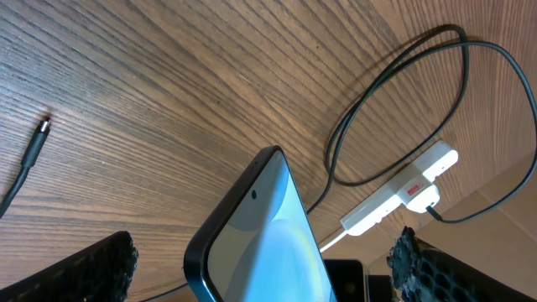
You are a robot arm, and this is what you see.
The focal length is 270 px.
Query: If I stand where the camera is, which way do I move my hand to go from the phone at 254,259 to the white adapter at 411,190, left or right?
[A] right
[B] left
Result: [A]
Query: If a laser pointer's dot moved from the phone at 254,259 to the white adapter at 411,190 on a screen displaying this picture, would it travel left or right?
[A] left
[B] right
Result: [B]
